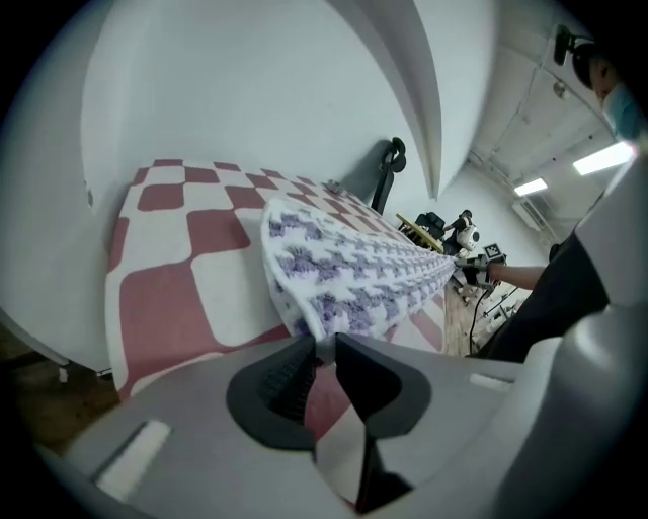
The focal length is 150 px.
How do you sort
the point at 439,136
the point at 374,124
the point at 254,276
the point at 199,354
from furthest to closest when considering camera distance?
the point at 439,136 → the point at 374,124 → the point at 254,276 → the point at 199,354

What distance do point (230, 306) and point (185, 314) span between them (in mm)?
35

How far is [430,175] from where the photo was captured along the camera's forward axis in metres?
1.916

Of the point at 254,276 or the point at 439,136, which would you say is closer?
the point at 254,276

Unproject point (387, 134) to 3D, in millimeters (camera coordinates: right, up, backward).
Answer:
(372, 717, -694)

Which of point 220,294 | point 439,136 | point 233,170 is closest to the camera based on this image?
point 220,294

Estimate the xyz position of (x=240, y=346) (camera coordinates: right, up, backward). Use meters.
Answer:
(-0.058, -0.062, -0.092)

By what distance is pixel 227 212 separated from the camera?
18.8cm

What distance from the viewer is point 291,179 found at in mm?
437

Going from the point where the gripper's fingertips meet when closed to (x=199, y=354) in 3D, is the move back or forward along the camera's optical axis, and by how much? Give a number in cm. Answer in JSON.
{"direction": "back", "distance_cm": 3.6}

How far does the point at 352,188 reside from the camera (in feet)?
2.918

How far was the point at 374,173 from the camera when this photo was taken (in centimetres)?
91.8

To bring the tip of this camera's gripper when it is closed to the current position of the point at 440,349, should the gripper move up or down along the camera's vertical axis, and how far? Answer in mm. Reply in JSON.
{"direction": "down", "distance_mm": 87}

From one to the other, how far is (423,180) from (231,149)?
244.9cm

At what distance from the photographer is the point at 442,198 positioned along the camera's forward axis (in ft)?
11.256

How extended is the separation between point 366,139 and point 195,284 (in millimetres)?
880

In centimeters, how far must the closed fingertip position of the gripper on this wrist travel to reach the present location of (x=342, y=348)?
2.2

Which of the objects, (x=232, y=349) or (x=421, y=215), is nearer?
(x=232, y=349)

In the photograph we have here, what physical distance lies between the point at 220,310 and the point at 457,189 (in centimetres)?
522.9

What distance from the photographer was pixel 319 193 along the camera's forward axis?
468 millimetres

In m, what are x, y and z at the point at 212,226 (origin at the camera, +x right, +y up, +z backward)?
(-0.131, 0.039, -0.157)

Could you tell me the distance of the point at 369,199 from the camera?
1.135m

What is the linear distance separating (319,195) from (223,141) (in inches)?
12.49

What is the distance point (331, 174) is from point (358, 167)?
213 millimetres

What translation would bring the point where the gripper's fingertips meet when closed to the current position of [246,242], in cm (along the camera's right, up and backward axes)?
(-9.6, 7.2, -5.7)

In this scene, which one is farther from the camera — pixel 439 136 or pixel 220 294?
pixel 439 136

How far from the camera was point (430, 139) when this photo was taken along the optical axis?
0.946 metres
